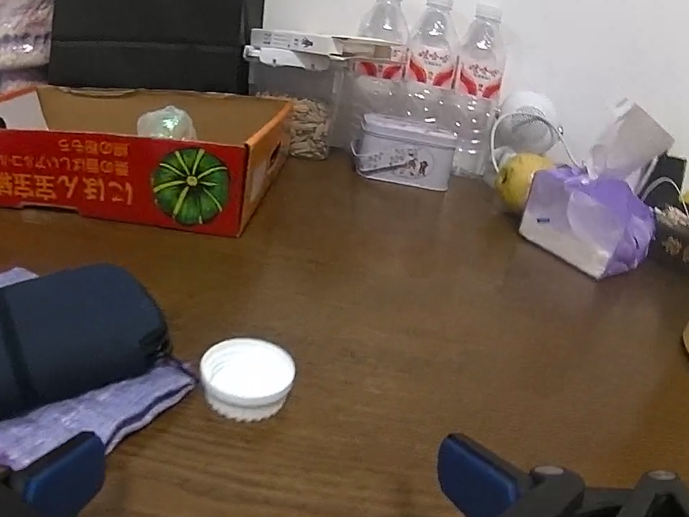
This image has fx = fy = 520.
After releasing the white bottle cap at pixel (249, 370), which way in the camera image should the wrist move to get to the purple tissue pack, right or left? right
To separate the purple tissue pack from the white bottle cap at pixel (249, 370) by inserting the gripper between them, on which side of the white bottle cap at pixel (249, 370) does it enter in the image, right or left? right
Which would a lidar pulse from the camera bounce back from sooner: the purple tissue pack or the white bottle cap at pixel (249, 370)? the white bottle cap
